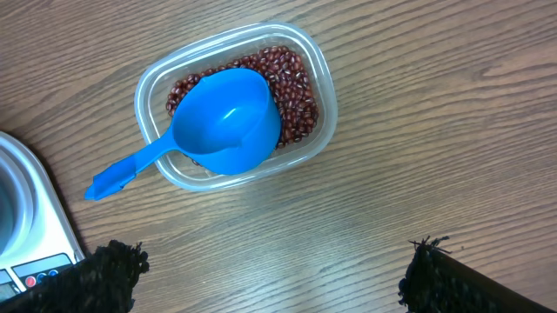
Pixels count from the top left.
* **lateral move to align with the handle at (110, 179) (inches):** 5.2 to the left
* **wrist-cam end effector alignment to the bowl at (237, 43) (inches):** 1.3 to the left; 2.3 up
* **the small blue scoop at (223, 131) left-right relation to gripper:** left
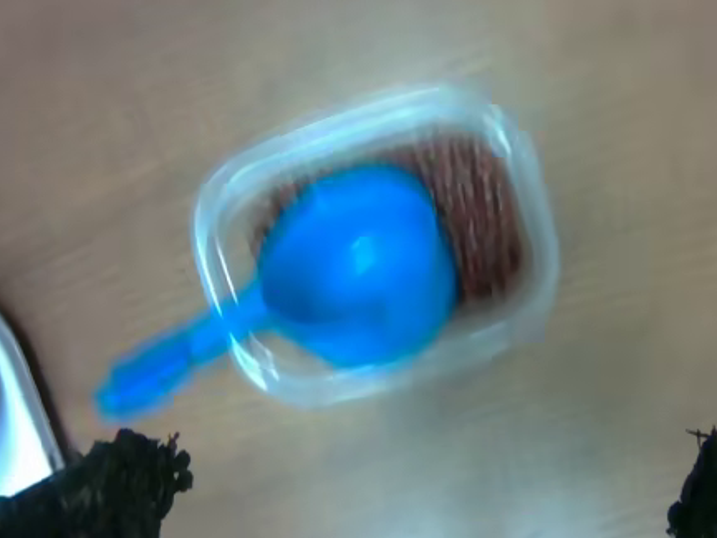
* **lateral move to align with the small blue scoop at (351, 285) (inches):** 1.7 to the left
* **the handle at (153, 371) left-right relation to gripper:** left
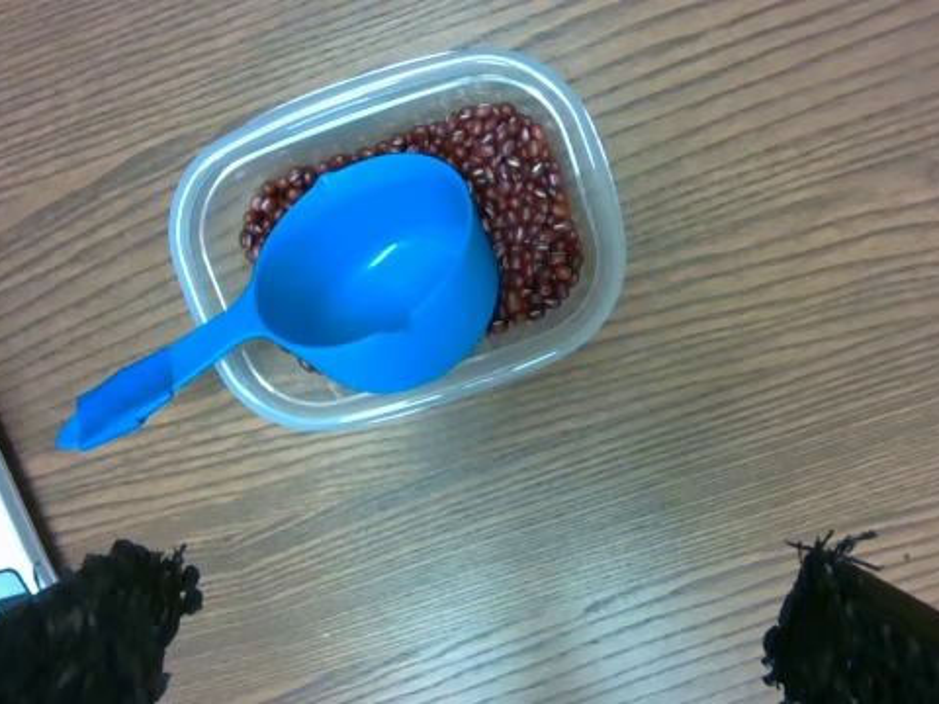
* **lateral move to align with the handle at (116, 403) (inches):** 5.2 to the left
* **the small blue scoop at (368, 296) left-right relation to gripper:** left
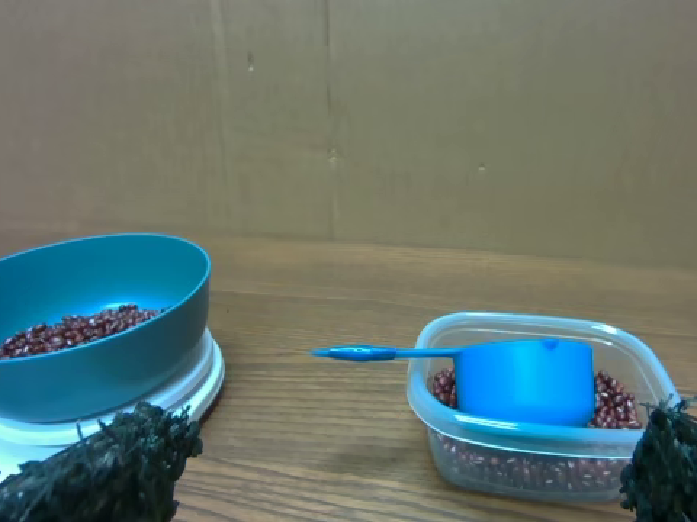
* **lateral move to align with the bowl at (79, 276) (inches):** 10.8 to the left
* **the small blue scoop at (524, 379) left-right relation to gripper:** right
